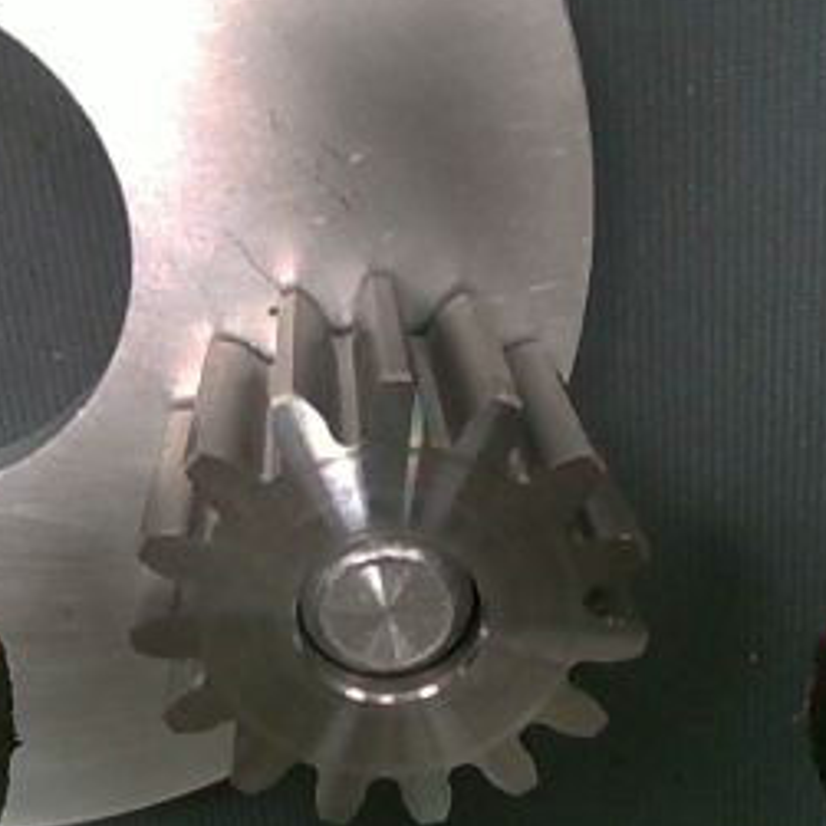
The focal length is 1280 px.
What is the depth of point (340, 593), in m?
0.10
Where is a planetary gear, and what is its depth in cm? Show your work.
Pixel: (393, 547)
Opposite edges: (143, 549), (643, 549)
Apparent size = 643 - 143 = 500 px
Real size: about 3.9 cm
Distance from the camera = focal length * real size / apparent size = 1280 * 3.9 / 500 = 10.0 cm
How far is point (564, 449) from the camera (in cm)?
9.6
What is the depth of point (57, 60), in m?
0.11
